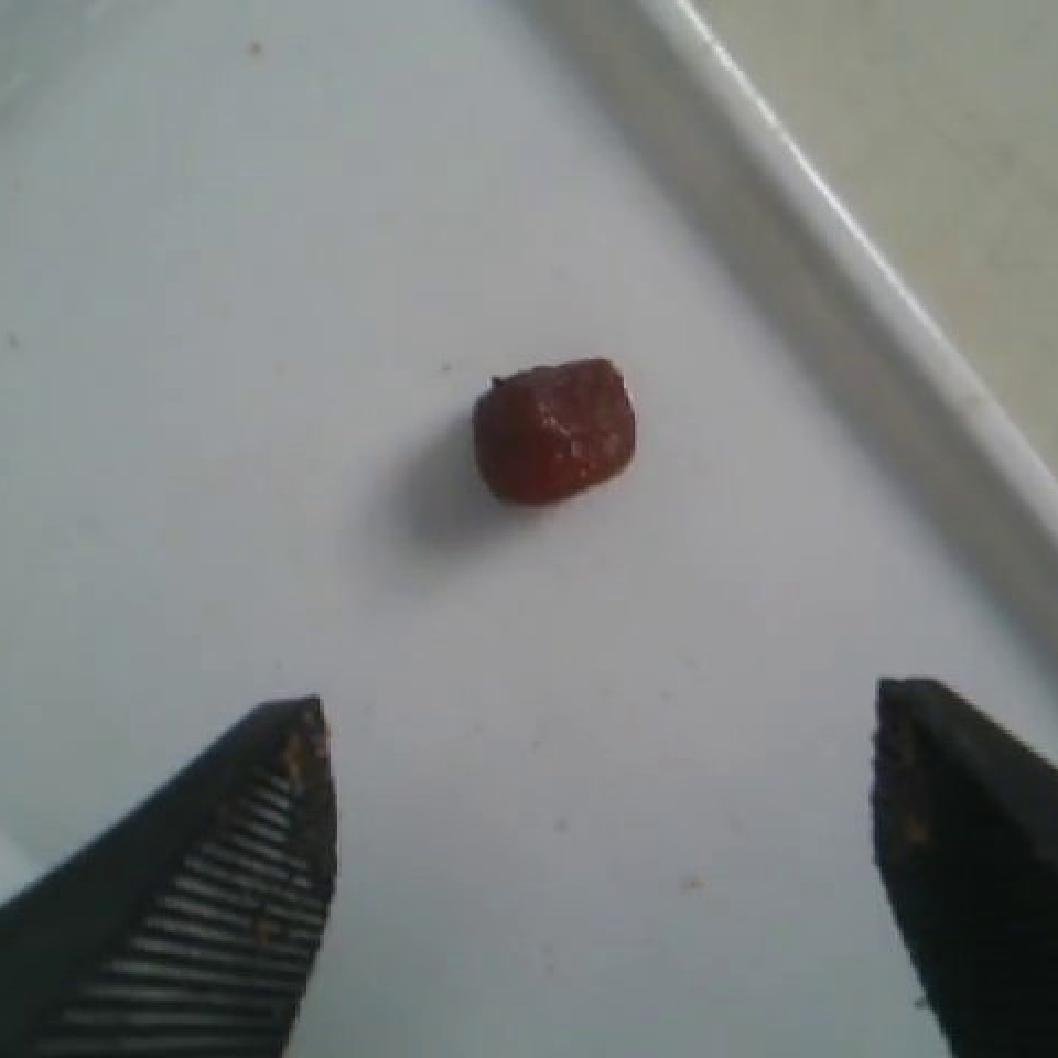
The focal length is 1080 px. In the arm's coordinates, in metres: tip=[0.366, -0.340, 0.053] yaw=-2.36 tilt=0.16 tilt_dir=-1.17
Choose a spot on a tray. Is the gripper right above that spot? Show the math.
Tray: at (219, 252)
Spot straight below the gripper: (570, 587)
Offset right in the picture ≈ -0.056 m
Offset up in the picture ≈ 0.054 m
Picture right, in the arm's axes = (cos(yaw), sin(yaw)) = (cos(-2.36), sin(-2.36)) = (-0.710, -0.704)
Picture up, in the arm's axes = (-sin(yaw), cos(yaw)) = (0.704, -0.710)
Move = offset right · picture right + offset up · picture up = -0.056 · (-0.710, -0.704) + 0.054 · (0.704, -0.710) = (0.078, 0.001) m
Target = tip + move = (0.366, -0.340) + (0.078, 0.001) = (0.444, -0.339) m
Distance to move = √(0.078² + 0.001²) = 0.078 m
Lined up (within 0.02 m)? 0.078 ≥ 0.02, so no
